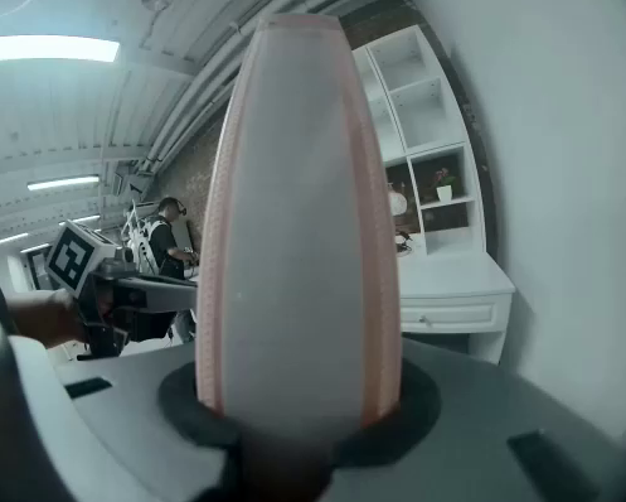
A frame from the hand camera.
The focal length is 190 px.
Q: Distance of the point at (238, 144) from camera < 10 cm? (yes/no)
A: yes
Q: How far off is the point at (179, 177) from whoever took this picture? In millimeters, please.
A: 2351
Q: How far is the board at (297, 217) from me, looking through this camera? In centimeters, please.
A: 7.1
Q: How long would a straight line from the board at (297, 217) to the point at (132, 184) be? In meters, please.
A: 4.139
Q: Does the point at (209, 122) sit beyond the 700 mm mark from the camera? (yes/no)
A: yes
